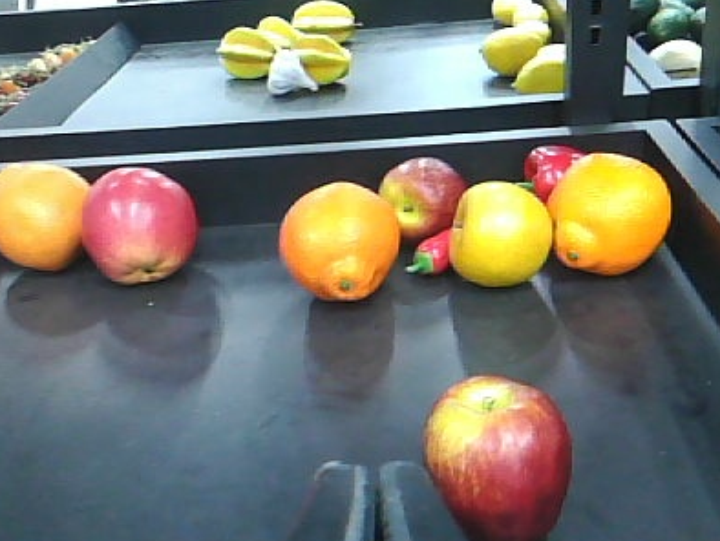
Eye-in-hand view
**What's the z-distance of the spot at pixel (466, 335) from the camera?
1) 66.6 cm 2) 31.4 cm**
1

**What's the camera's distance to the spot at pixel (397, 35)?
1) 78.5 cm 2) 309.3 cm 3) 155.9 cm 4) 614.0 cm**
3

**Quick check: how far is the spot at pixel (397, 35) from the spot at pixel (466, 335)?
1) 99.9 cm 2) 158.0 cm**
1

**Which is the more faraway one, the spot at pixel (487, 322) or the spot at pixel (607, 514)?
1) the spot at pixel (607, 514) 2) the spot at pixel (487, 322)**
2

**Tell me the distance from the viewpoint to the spot at pixel (154, 26).
1) 164.6 cm 2) 100.0 cm**
1

